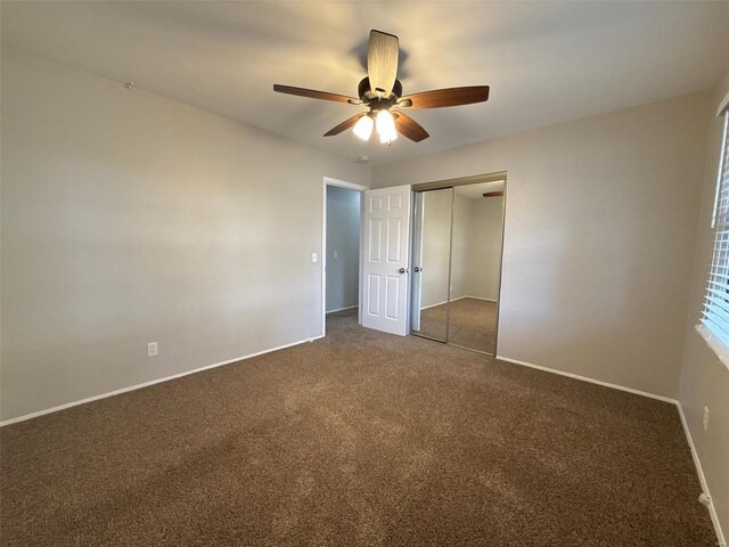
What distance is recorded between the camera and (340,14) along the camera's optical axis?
154 cm

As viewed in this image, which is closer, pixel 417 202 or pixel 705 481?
pixel 705 481

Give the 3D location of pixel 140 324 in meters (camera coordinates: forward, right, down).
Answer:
(2.51, -1.94, 0.44)

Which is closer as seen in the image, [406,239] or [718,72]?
[718,72]

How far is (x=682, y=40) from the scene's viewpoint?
1693 mm

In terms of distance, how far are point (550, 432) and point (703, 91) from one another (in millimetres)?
2818

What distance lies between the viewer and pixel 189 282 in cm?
278

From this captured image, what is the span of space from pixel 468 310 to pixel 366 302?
224cm

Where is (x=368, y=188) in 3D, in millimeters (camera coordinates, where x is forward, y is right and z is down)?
(4473, 61, -1307)

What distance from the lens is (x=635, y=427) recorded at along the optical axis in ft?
6.81

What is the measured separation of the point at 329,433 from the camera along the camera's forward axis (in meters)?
1.97

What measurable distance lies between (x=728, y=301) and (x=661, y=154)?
140cm

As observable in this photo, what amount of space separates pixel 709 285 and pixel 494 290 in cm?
445

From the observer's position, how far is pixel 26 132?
1.97 m

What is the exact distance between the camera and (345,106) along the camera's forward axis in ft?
8.36

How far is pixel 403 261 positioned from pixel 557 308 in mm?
1857

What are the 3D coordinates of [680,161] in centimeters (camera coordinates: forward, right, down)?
(232, 253, -90)

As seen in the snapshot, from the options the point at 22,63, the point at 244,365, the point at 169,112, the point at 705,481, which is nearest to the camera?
the point at 705,481

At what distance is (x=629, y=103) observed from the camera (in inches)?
95.7

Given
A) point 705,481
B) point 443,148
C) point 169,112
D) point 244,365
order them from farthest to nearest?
point 443,148
point 244,365
point 169,112
point 705,481

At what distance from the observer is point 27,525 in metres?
1.31

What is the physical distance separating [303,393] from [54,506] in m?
1.47

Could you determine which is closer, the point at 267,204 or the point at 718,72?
the point at 718,72
